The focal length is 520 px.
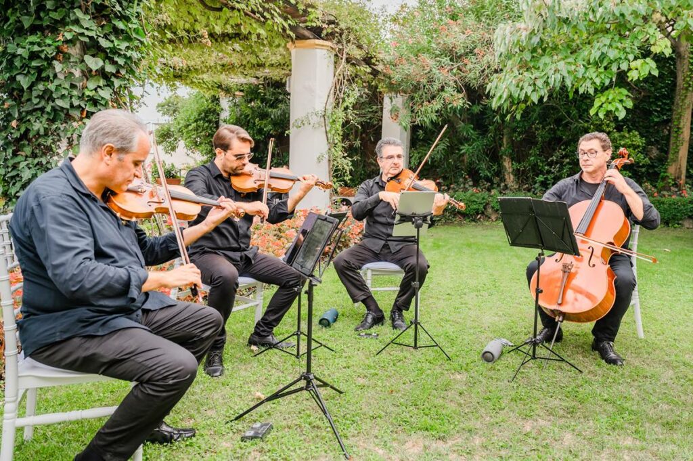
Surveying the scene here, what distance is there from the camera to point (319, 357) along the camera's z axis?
11.2 feet

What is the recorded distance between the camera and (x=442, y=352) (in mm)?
3502

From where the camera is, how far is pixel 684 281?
545 cm

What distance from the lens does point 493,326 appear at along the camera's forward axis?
407 centimetres

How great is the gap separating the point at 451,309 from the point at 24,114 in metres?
3.66

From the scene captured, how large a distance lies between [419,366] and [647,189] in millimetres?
8696

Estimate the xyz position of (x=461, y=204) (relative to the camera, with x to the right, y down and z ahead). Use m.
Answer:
(0.87, -0.20, 3.94)

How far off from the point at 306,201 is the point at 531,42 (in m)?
3.57

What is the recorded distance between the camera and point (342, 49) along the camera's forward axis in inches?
303

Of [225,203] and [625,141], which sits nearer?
[225,203]

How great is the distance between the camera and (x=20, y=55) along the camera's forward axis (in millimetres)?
3596

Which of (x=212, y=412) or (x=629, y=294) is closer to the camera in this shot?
(x=212, y=412)

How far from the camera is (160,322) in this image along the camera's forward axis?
235 centimetres

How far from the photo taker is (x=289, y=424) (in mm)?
2553

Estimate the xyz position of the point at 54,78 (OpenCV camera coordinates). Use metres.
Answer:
(-2.06, -1.07, 3.65)

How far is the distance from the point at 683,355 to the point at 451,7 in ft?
27.7

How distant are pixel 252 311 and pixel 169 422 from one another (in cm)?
190

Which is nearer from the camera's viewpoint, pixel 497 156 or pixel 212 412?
pixel 212 412

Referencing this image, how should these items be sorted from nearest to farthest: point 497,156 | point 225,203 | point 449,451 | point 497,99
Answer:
point 449,451 < point 225,203 < point 497,99 < point 497,156

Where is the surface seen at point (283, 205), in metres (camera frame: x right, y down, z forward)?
(-0.46, -0.18, 3.78)

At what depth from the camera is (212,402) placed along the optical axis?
277 centimetres

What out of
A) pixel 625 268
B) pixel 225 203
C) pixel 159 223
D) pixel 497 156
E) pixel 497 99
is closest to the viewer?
pixel 225 203

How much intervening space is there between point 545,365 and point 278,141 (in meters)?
9.98
